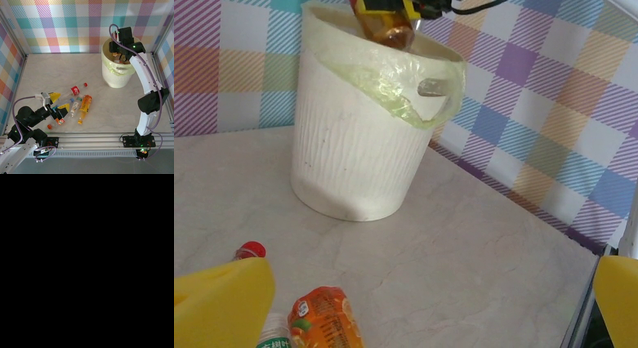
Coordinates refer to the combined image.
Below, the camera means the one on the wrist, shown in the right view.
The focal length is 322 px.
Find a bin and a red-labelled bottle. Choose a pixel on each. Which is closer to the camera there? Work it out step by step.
Bin: at (346, 161), depth: about 48.0 cm
Red-labelled bottle: at (388, 24), depth: about 41.9 cm
Depths: 41.9 < 48.0
Closer: red-labelled bottle
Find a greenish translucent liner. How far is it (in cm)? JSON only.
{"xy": [383, 79], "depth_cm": 41.4}
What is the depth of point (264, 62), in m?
0.671
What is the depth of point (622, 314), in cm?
8.1
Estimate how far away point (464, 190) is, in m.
0.770
